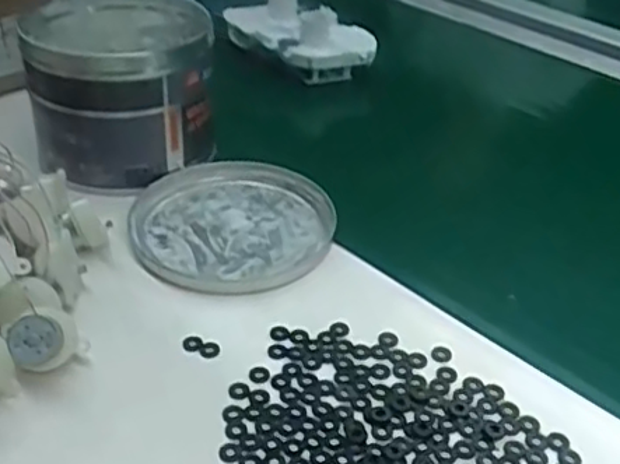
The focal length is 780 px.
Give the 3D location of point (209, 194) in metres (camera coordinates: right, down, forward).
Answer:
(-0.069, -0.026, 0.537)

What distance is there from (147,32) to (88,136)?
0.134m

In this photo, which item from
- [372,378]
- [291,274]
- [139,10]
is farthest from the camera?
[139,10]

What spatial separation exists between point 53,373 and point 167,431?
0.235ft

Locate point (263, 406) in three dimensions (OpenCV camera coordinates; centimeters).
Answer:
(-2.3, 8.6, 38.7)

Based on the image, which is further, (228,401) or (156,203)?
(156,203)

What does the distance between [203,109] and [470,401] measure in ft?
0.892

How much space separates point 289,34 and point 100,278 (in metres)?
0.352

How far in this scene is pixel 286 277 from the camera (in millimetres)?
470

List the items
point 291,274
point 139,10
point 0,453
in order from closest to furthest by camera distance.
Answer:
point 0,453 → point 291,274 → point 139,10

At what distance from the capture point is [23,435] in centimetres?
37.3

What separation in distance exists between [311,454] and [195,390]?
6.8cm

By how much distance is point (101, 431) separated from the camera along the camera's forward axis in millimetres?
376

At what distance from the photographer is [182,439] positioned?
0.365m

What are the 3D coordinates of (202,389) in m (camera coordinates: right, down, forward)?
(-0.054, 0.079, 0.391)

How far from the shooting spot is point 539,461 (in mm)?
367

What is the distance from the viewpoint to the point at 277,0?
78.6 centimetres

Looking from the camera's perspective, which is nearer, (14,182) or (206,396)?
(206,396)

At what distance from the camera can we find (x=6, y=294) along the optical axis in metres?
0.398

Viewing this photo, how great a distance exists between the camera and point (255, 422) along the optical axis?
377 millimetres

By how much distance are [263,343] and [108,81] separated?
201mm

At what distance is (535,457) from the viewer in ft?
1.209

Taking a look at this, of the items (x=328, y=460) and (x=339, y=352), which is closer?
(x=328, y=460)
